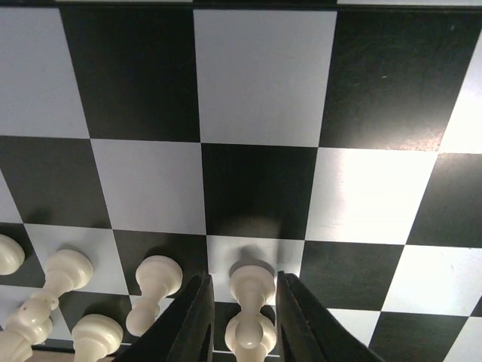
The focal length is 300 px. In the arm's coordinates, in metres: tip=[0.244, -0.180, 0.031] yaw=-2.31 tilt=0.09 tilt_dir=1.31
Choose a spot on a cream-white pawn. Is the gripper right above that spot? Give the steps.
Cream-white pawn: at (158, 274)
Where the gripper would land: (245, 291)
Error right in the image ≈ -0.030 m
Error up in the image ≈ 0.004 m
Image right, in the arm's axes = (cos(yaw), sin(yaw)) = (cos(-2.31), sin(-2.31)) = (-0.674, -0.739)
Image up, in the arm's axes = (-sin(yaw), cos(yaw)) = (0.739, -0.674)
Move = error right * image right + error up * image up = -0.030 * (-0.674, -0.739) + 0.004 * (0.739, -0.674) = (0.023, 0.019) m
Goal = tip + move = (0.244, -0.180) + (0.023, 0.019) = (0.267, -0.161) m
Length of the move = sqrt(0.023^2 + 0.019^2) = 0.030 m
Lined up (within 0.02 m)? 0.030 >= 0.02, so no
